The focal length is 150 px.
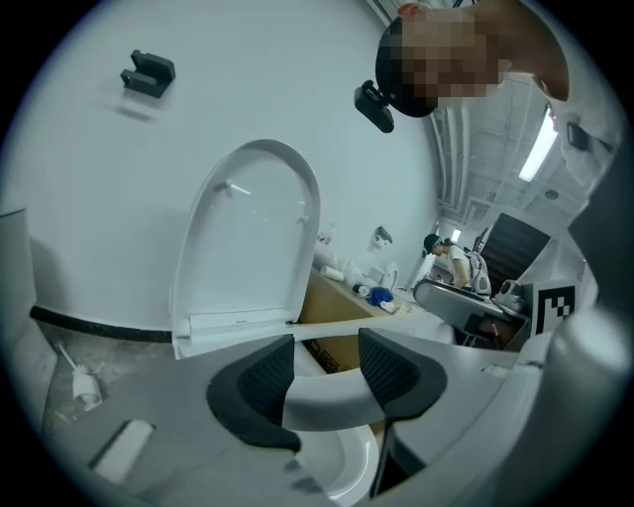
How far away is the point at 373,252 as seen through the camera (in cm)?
145.8

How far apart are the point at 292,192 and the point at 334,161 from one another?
482mm

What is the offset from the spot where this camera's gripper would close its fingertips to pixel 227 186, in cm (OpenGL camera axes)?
(-22.3, 20.9, -18.5)

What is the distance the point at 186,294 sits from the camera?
272 millimetres

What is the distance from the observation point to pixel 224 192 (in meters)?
0.295

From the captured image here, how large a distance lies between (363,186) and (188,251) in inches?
41.01

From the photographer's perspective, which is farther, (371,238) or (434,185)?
(434,185)

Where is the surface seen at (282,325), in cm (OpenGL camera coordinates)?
(-13.1, -24.8, -47.9)

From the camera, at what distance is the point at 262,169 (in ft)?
1.132

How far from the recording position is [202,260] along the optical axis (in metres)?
0.294

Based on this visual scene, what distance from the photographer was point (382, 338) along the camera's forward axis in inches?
3.33

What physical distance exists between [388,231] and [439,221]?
3.116 m

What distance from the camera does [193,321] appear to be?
0.277m

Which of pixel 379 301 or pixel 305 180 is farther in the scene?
pixel 379 301

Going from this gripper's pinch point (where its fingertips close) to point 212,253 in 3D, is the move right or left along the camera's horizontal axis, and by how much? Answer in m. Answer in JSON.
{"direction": "left", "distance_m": 0.265}

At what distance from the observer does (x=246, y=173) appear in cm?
31.9

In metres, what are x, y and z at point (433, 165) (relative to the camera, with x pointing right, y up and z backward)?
(1.708, 1.337, -1.751)

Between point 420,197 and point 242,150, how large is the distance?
227.3 centimetres

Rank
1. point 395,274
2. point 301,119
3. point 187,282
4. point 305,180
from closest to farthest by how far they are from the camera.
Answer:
point 187,282
point 305,180
point 301,119
point 395,274

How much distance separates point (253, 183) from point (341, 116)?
2.351 ft

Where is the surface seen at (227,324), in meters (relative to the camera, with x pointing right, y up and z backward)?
(-0.245, -0.186, -0.334)

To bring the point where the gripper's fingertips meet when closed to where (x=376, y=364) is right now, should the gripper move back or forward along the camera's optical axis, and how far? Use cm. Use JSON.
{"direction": "back", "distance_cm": 2.9}

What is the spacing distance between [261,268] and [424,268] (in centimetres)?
463.0

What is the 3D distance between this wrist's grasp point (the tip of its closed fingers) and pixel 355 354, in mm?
387

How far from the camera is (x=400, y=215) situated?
1.572 metres

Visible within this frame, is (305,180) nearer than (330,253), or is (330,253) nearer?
(305,180)

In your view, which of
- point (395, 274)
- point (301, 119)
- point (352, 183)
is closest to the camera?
point (301, 119)
